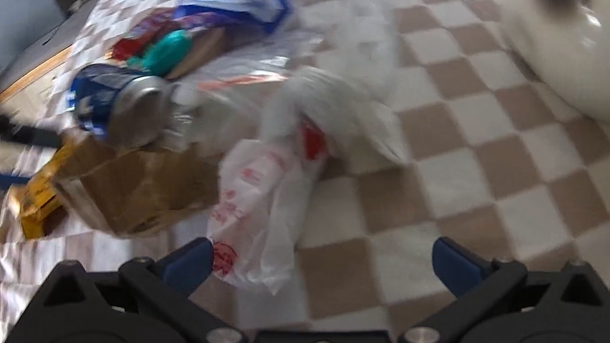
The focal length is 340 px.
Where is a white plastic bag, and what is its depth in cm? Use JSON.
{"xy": [266, 183], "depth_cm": 15.0}
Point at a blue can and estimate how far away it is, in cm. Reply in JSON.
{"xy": [123, 105], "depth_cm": 18.5}
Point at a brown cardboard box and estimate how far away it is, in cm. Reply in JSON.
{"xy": [133, 193], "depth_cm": 16.0}
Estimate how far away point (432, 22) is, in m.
0.268
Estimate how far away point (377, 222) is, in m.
0.180
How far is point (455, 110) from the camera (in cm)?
21.4
